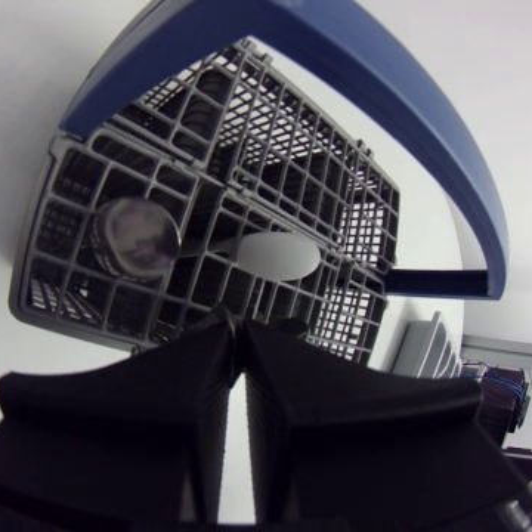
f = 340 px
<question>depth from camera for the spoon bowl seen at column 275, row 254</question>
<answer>0.130 m.</answer>
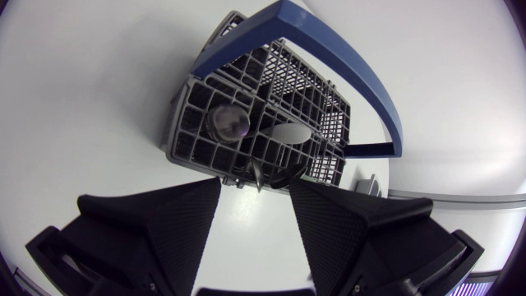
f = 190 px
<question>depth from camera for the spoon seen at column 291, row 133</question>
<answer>0.153 m.</answer>
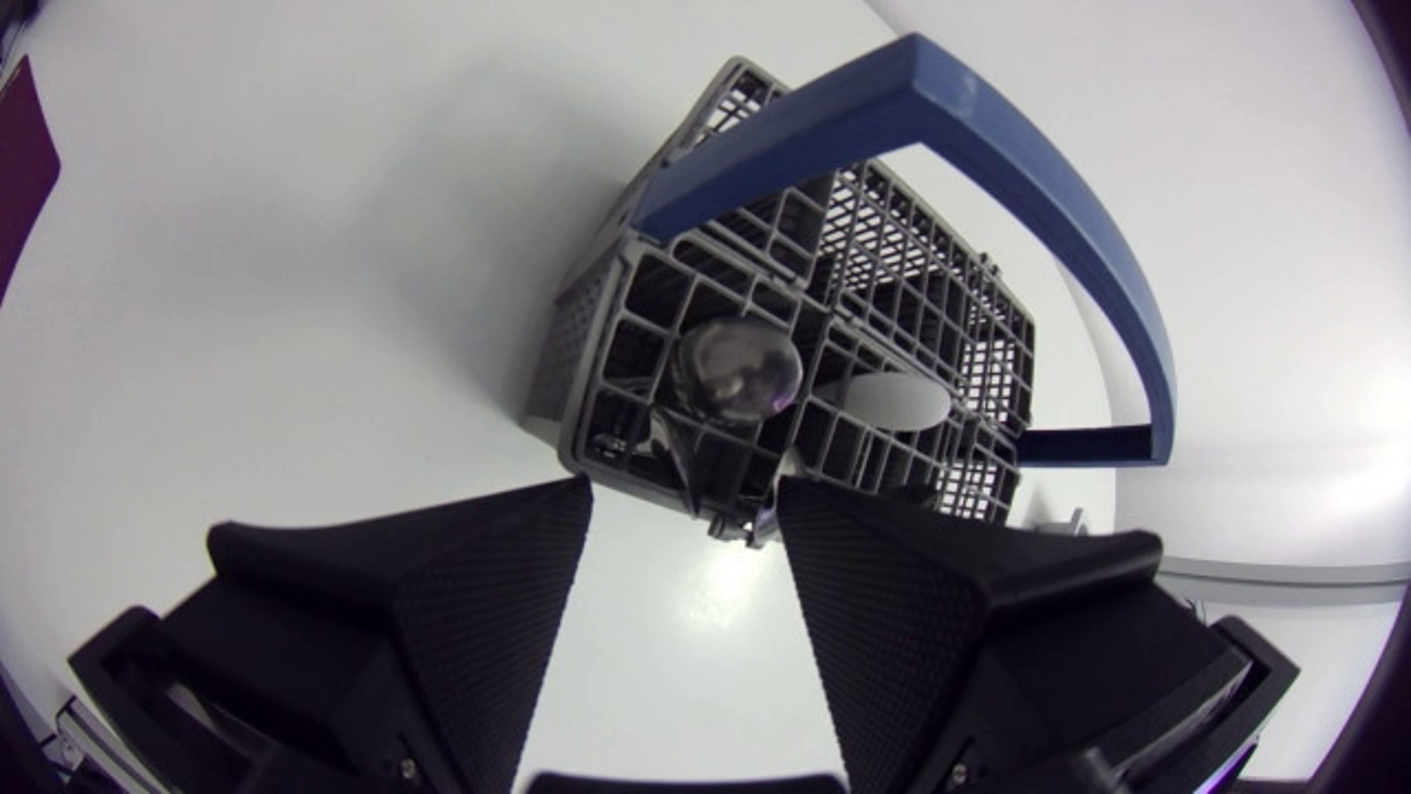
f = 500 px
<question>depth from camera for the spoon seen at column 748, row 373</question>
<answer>0.122 m.</answer>
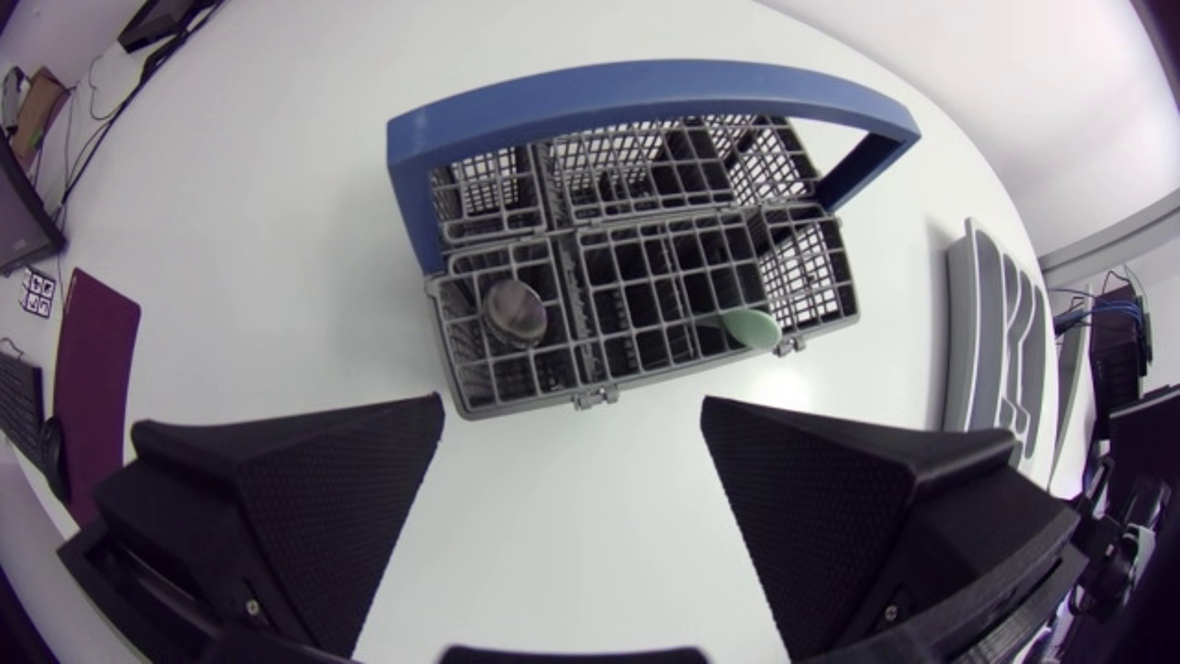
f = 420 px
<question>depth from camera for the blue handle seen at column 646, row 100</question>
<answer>0.094 m.</answer>
